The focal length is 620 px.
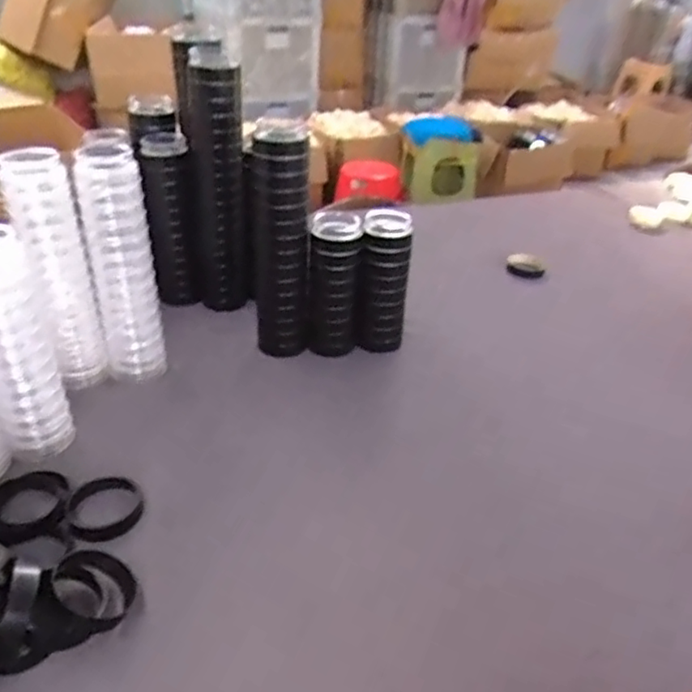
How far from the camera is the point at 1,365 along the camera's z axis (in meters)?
0.60

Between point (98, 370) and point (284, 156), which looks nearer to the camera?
point (284, 156)

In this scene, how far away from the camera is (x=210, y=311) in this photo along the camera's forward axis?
0.94m

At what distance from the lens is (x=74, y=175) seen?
649 mm

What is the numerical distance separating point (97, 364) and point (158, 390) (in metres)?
0.09

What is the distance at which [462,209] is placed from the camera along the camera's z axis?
141.6 cm

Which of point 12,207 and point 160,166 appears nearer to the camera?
point 12,207

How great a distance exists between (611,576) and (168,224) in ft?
2.33

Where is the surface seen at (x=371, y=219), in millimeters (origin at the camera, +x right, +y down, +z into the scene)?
(33, -163, 797)

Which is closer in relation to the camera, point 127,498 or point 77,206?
point 127,498

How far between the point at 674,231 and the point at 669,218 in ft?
0.18

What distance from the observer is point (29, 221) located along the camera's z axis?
666 millimetres

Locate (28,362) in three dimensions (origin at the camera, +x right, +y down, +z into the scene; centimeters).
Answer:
(-31.6, 1.7, 61.8)

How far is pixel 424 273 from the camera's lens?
1465 mm

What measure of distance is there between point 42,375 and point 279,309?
29.1 centimetres

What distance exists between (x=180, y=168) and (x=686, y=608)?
76.9 centimetres

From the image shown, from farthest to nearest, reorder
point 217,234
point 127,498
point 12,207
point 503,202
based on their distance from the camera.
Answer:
point 503,202 > point 217,234 > point 12,207 > point 127,498

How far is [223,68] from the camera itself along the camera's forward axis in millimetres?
787

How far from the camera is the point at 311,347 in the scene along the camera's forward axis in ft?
2.75

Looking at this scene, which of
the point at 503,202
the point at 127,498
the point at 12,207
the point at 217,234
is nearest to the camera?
the point at 127,498

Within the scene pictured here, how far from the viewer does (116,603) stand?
0.52m

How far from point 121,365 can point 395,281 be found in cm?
36.3

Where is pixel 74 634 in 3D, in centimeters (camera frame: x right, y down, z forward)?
(-20.8, 22.2, 47.7)
